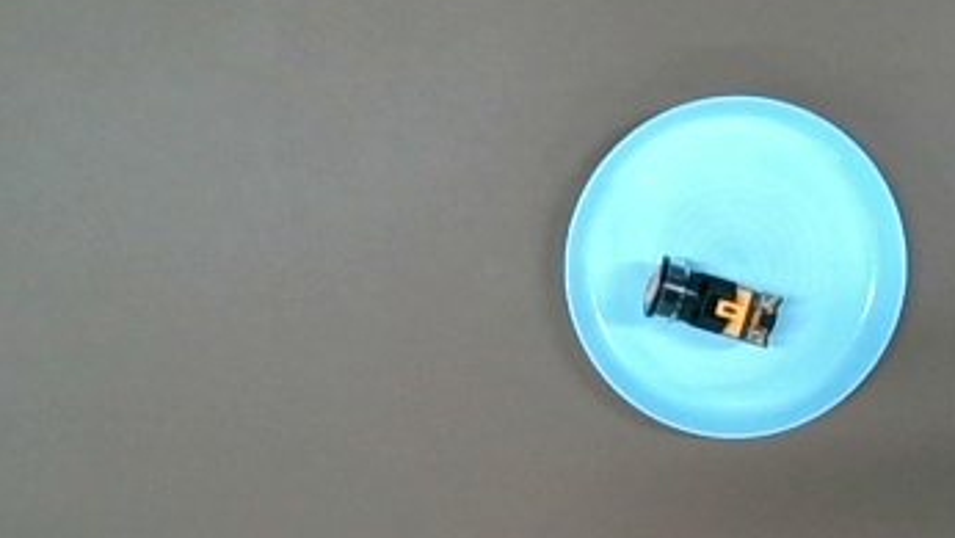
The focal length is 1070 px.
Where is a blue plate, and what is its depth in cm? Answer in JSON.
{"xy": [752, 191], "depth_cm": 59.2}
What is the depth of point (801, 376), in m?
0.599
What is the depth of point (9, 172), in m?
0.592
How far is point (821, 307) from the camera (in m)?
0.597
